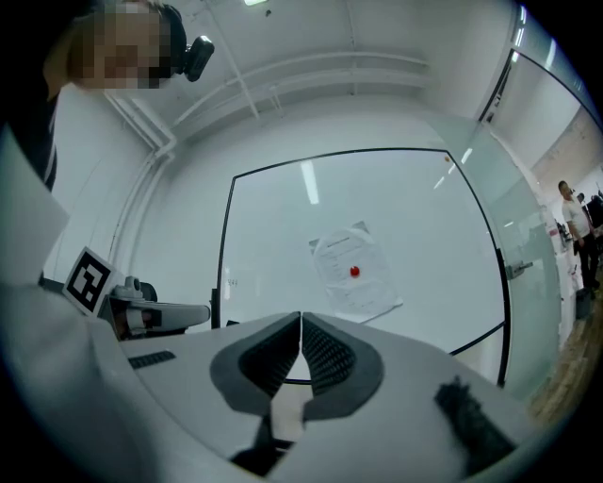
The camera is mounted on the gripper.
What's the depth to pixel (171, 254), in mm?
1055 mm
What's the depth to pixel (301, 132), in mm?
1233 mm
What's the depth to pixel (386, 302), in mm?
370 mm
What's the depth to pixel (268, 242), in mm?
514 mm
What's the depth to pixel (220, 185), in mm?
1191 mm
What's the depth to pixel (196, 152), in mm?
1672 mm
